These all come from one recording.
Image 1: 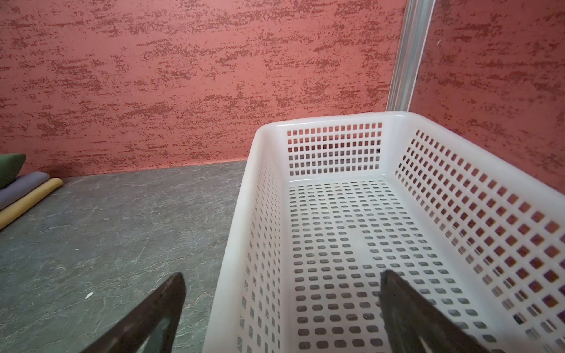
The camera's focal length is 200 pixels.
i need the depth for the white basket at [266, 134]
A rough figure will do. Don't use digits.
thirteen inches

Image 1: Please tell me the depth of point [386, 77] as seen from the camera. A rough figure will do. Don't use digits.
seventeen inches

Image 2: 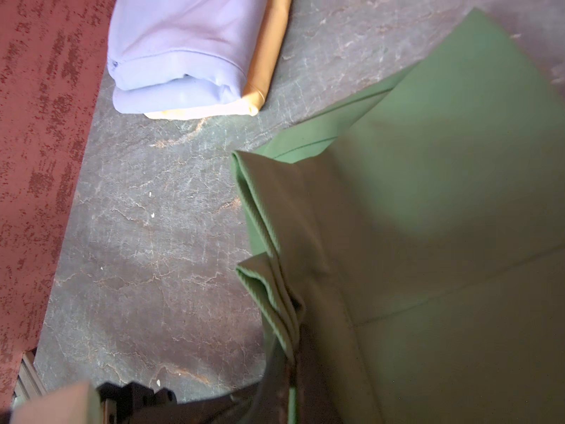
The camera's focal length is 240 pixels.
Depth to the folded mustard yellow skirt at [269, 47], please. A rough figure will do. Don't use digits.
nine inches

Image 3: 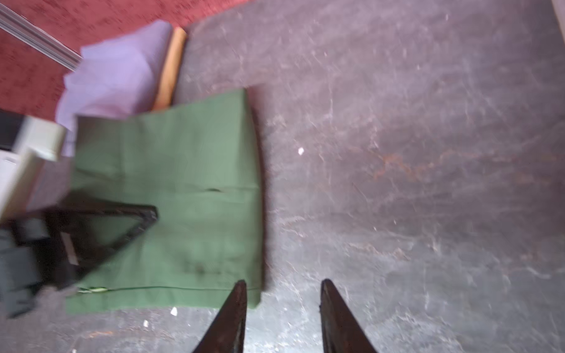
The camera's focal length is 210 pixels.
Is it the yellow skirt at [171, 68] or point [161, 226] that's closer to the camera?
point [161, 226]

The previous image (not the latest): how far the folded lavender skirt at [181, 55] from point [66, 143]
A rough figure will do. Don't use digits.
seventeen inches

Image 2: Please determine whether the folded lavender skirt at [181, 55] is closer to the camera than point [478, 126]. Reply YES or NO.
NO

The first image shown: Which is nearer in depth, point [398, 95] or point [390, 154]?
point [390, 154]

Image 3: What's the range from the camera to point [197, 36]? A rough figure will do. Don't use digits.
sixteen inches

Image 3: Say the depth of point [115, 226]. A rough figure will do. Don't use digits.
eight inches

